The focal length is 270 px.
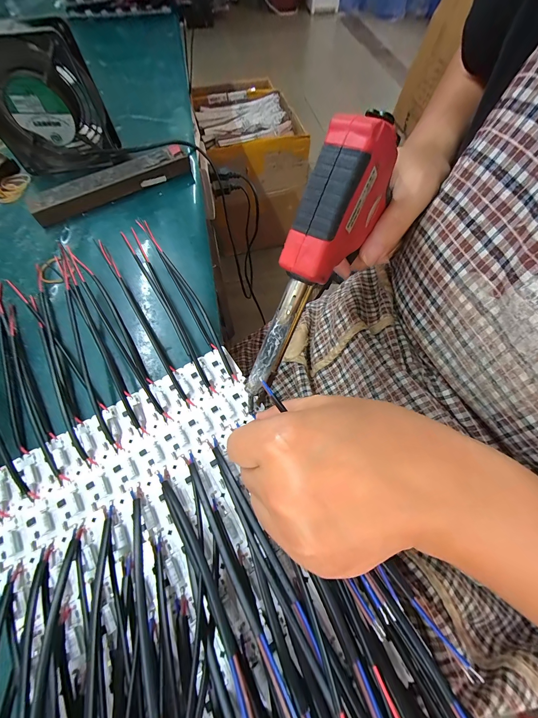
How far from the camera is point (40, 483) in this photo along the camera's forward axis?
0.192m

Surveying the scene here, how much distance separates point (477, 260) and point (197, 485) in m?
0.219

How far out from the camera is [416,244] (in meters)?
0.193

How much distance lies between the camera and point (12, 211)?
328 millimetres

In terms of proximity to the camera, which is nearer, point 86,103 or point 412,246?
point 412,246

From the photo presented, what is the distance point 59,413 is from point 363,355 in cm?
25.4

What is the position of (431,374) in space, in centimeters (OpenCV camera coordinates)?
(12.8, 1.2, 21.2)

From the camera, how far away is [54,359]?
23.6 cm

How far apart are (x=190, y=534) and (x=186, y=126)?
59.5 cm

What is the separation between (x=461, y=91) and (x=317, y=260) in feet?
0.799

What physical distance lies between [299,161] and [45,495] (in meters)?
1.175

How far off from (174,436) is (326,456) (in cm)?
13.2

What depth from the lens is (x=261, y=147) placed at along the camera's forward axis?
928 millimetres

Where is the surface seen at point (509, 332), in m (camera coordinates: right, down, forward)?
(0.122, -0.014, 0.137)

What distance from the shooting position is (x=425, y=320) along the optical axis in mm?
196

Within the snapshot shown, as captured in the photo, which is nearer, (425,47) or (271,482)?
(271,482)

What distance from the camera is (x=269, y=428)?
4.97 inches

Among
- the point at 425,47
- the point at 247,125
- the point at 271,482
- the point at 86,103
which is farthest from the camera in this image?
the point at 425,47

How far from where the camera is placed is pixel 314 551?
0.372 feet

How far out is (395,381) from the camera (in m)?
0.211

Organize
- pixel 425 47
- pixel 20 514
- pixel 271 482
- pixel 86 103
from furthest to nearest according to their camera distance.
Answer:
pixel 425 47, pixel 86 103, pixel 20 514, pixel 271 482

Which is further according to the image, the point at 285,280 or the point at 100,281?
the point at 285,280

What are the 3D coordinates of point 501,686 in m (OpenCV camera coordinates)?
(0.146, 0.206, 0.170)
